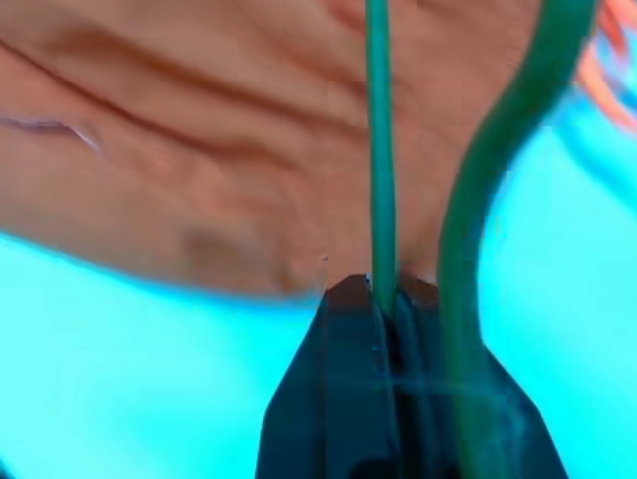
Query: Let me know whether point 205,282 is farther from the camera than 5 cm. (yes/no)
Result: Yes.
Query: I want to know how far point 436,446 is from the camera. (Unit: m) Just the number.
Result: 0.062
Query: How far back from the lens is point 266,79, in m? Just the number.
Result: 0.127
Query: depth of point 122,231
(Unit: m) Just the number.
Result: 0.120
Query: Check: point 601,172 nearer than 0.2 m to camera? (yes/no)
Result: Yes.
